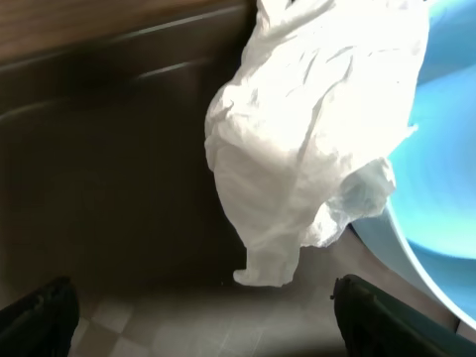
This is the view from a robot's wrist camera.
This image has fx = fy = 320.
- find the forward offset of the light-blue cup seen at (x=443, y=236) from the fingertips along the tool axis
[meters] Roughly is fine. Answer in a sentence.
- The remaining forward travel before the fingers are even with the light-blue cup seen at (x=443, y=236) is 0.02 meters.
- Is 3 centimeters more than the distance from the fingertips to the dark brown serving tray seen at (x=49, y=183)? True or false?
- false
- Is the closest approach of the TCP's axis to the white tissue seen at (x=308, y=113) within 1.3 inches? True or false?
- false
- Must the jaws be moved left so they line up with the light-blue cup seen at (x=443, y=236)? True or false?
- false
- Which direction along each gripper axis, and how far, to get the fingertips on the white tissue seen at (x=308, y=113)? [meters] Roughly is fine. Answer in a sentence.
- Measured from the fingertips in the gripper's own frame, the white tissue seen at (x=308, y=113) lies 0.03 meters to the right, 0.05 meters up and 0.02 meters forward.
